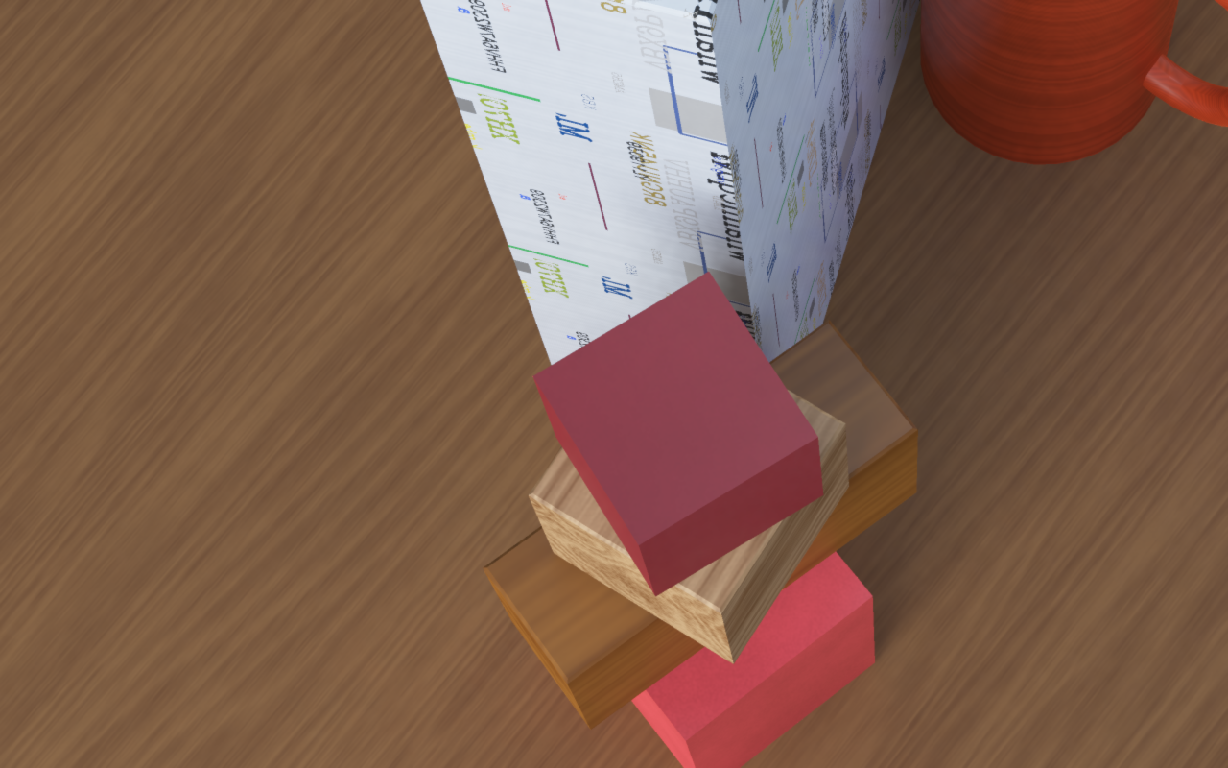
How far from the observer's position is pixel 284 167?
786 mm

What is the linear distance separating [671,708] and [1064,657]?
121 mm

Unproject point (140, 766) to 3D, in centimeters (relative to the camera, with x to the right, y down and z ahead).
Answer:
(-12.3, 9.9, 73.6)

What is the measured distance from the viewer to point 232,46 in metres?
0.799

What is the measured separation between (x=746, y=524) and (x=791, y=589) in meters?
0.110

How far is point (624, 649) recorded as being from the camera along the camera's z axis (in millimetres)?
615

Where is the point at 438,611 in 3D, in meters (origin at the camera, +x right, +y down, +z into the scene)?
(-0.046, 0.059, 0.741)

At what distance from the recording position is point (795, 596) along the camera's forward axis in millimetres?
662

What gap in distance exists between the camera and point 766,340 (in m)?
0.655

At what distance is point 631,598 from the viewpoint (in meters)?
0.609

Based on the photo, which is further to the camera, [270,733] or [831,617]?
[270,733]

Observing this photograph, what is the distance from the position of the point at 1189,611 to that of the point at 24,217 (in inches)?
13.15

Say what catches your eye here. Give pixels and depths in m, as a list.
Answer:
- block (682, 433): 0.533 m

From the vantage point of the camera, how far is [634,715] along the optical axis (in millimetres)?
728

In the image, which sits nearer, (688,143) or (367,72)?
(688,143)

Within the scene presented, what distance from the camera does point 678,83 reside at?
51.1 cm

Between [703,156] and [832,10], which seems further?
[832,10]

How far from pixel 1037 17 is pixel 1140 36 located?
1.46 inches
